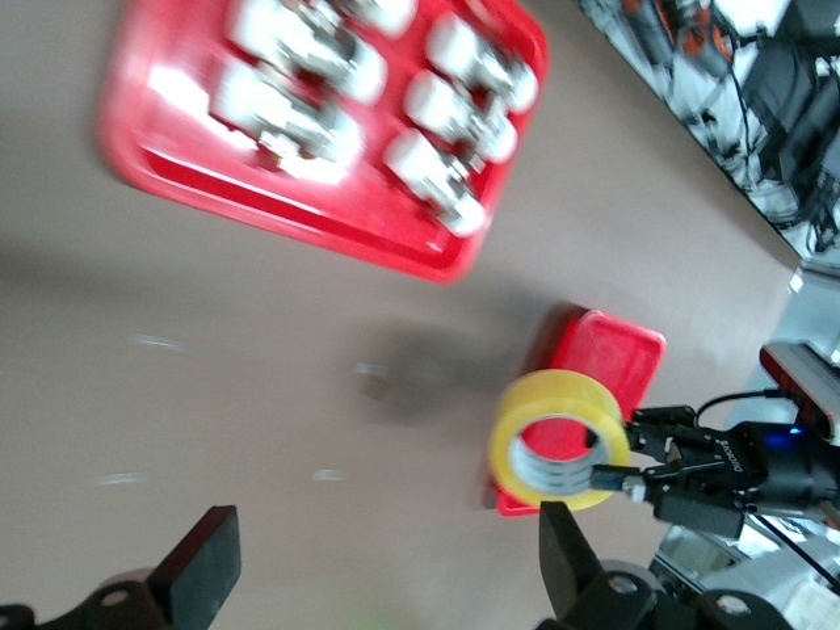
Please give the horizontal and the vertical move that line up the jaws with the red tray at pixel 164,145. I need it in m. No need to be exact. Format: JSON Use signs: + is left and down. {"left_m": 0.18, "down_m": -0.17}
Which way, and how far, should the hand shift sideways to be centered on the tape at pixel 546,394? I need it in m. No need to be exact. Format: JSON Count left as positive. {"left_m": -0.11}
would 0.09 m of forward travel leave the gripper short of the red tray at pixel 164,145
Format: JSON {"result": true}
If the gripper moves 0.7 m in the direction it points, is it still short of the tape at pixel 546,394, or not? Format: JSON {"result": false}
